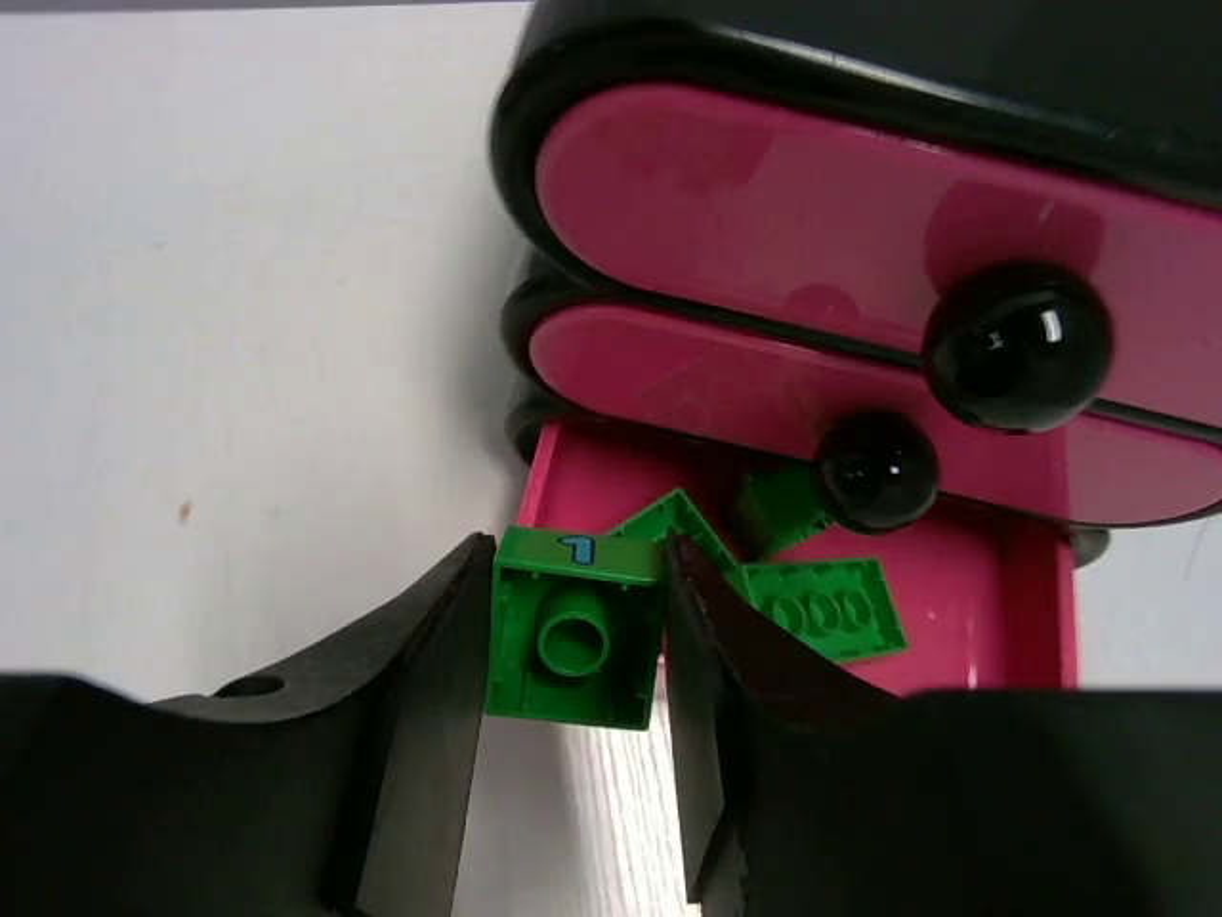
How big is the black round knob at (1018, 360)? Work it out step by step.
True size ≈ 2.9 cm
Opposite edges: (1018, 262), (1018, 430)
Size in the image = 430 - 262 = 168 px
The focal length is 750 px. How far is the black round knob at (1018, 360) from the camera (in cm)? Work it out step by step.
Depth = focal length · true size / size in the image = 750 · 2.9 / 168 = 12.9 cm
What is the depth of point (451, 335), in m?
0.293
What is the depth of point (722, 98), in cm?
11.4
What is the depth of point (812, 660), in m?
0.087
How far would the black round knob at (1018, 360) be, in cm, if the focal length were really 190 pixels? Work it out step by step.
Depth = focal length · true size / size in the image = 190 · 2.9 / 168 = 3.3 cm
